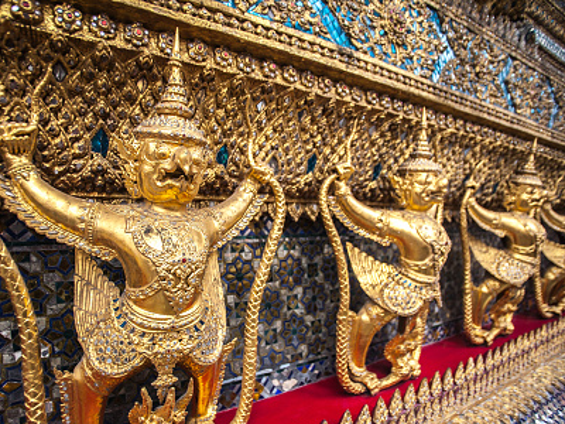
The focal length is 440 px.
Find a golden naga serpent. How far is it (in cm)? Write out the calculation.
Location: (343, 286)
Endpoints: (346, 390), (355, 122)
Span in pixels = sqrt((355 - 346)^2 + (390 - 122)^2) = 268 px
Real span: about 89.1 cm
Distance from the camera = focal length * real span / span in pixels = 440 * 89.1 / 268 = 146.3 cm
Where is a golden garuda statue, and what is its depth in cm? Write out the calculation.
Location: (382, 276)
Endpoints: (373, 392), (424, 112)
Span in pixels = sqrt((424 - 373)^2 + (392 - 112)^2) = 285 px
Real span: about 96.5 cm
Distance from the camera = focal length * real span / span in pixels = 440 * 96.5 / 285 = 149.0 cm
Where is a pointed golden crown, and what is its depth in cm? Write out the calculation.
Location: (173, 109)
Endpoints: (170, 139), (178, 30)
Span in pixels = sqrt((178 - 170)^2 + (139 - 30)^2) = 109 px
Real span: about 25.4 cm
Distance from the camera = focal length * real span / span in pixels = 440 * 25.4 / 109 = 102.5 cm
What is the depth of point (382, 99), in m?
1.59
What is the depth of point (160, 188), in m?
1.01
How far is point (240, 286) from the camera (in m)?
1.46
